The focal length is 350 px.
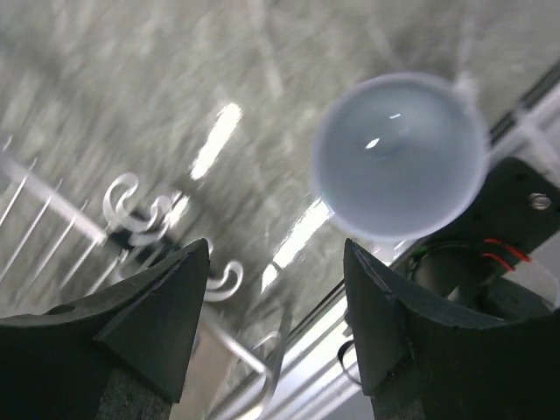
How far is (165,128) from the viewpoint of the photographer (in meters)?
0.283

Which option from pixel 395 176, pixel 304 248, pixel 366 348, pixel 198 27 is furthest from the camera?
pixel 304 248

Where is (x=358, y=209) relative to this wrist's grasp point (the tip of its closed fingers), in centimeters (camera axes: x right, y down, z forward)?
(4.4, -1.8, 3.9)

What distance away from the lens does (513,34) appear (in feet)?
0.731

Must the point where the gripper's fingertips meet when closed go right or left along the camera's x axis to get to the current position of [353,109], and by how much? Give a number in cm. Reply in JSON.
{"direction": "right", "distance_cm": 3.8}

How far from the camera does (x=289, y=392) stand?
381mm

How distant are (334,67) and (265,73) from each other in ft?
0.167

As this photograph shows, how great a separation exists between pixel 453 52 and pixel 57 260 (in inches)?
16.07

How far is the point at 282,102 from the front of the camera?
26.1 centimetres

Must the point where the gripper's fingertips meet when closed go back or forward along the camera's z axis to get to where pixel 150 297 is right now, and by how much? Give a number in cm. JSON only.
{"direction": "back", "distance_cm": 6.1}

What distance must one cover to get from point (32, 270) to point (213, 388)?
0.837 feet

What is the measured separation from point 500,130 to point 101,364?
0.276 m

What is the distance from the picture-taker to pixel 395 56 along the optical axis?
0.780ft

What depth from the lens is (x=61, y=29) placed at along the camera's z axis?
264 millimetres

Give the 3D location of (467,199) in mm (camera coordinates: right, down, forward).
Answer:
(91, -4, 172)

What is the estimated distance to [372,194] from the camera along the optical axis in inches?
7.75

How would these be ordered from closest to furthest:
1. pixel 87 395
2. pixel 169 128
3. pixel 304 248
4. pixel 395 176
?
pixel 87 395 → pixel 395 176 → pixel 169 128 → pixel 304 248

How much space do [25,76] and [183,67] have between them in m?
0.139

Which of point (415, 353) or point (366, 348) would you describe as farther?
point (366, 348)

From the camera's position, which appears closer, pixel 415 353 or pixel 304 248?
pixel 415 353

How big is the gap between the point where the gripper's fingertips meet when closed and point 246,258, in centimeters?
17.8

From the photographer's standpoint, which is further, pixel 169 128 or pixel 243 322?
pixel 243 322

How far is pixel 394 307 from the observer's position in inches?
3.17

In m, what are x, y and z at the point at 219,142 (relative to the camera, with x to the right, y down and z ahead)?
(-0.055, -0.054, 0.281)

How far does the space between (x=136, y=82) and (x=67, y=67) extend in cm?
5.9

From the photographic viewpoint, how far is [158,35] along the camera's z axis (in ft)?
0.836

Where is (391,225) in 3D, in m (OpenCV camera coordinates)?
(0.057, 0.009, 0.187)
